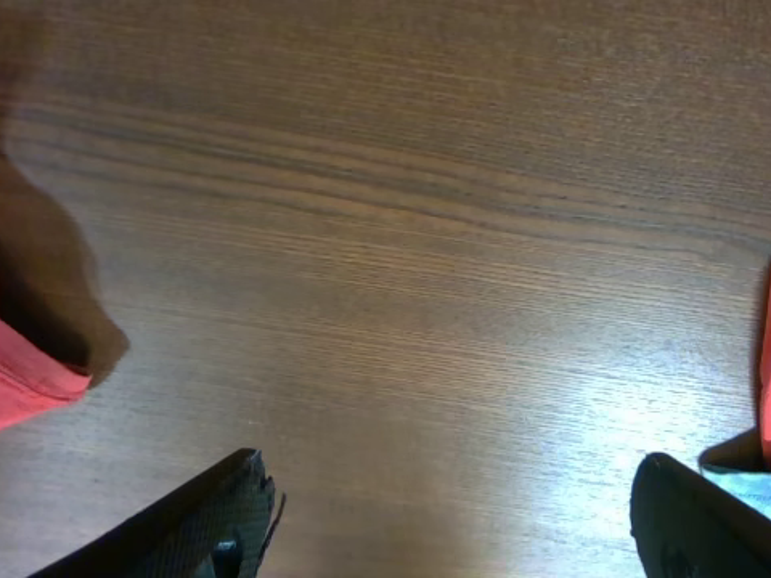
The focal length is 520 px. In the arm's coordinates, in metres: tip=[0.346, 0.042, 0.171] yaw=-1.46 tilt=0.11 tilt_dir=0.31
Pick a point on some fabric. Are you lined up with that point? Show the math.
Fabric: pixel (7, 382)
Going straight down, the gripper lands at: (459, 246)
Offset right in the image ~ -0.238 m
Offset up in the image ~ -0.070 m
Image right, in the arm's axes = (cos(yaw), sin(yaw)) = (cos(-1.46), sin(-1.46)) = (0.111, -0.994)
Image up, in the arm's axes = (-sin(yaw), cos(yaw)) = (0.994, 0.111)
Move = offset right * image right + offset up * image up = -0.238 * (0.111, -0.994) + (-0.070) * (0.994, 0.111) = (-0.096, 0.229) m
Goal = tip + move = (0.346, 0.042) + (-0.096, 0.229) = (0.250, 0.271) m
Distance to move = sqrt((-0.096)**2 + 0.229**2) = 0.248 m
Lined up (within 0.02 m)? 0.248 >= 0.02, so no
